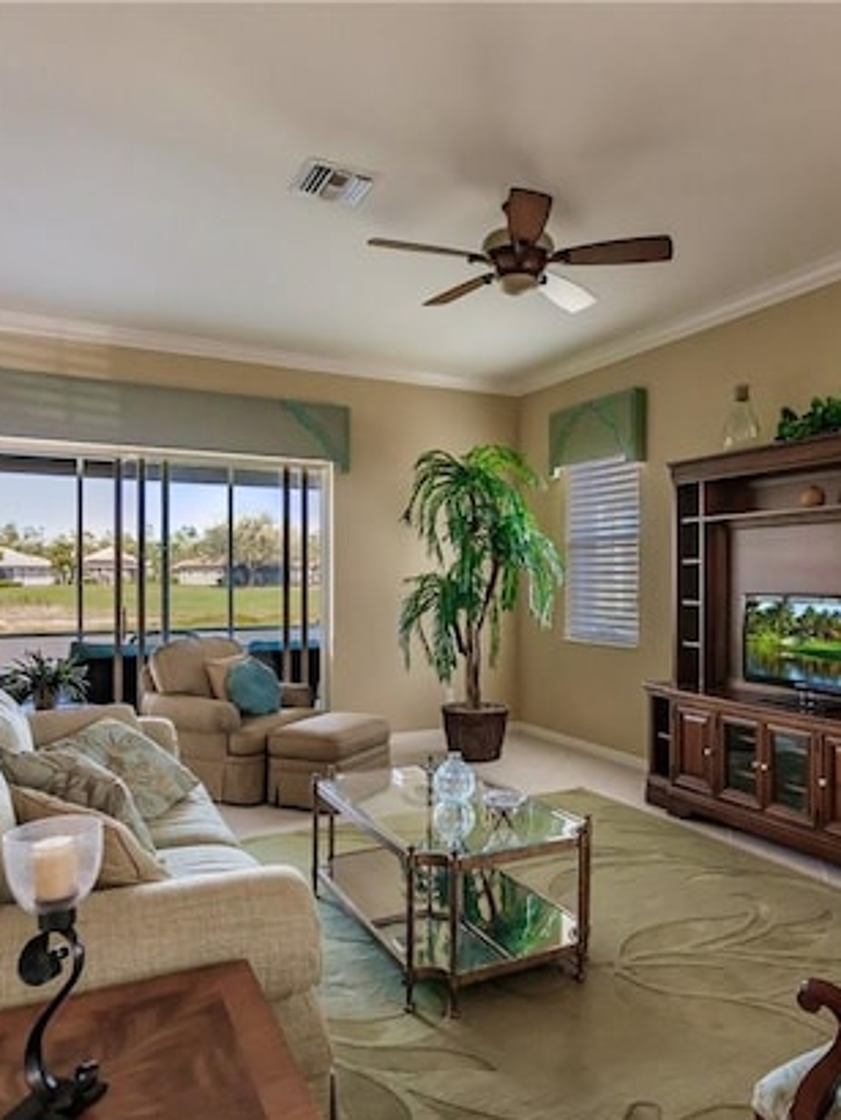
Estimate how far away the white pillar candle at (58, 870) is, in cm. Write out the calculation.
Edges: (55, 835), (55, 904)
Actual size ~ 10.1 cm
Size in the image = 904 - 835 = 69 px
Focal length ~ 820 px
Depth = focal length * actual size / size in the image = 820 * 10.1 / 69 = 120.0 cm
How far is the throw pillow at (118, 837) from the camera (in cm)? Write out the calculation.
Edges: (15, 785), (137, 885)
Actual size ~ 33.5 cm
Size in the image = sqrt((137 - 15)**2 + (885 - 785)**2) = 158 px
Depth = focal length * actual size / size in the image = 820 * 33.5 / 158 = 173.9 cm
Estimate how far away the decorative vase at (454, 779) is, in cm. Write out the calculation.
Edges: (454, 751), (454, 802)
Actual size ~ 19.2 cm
Size in the image = 802 - 751 = 51 px
Depth = focal length * actual size / size in the image = 820 * 19.2 / 51 = 308.7 cm
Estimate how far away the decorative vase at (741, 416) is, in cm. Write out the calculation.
Edges: (741, 383), (741, 448)
Actual size ~ 36.1 cm
Size in the image = 448 - 383 = 65 px
Depth = focal length * actual size / size in the image = 820 * 36.1 / 65 = 455.4 cm
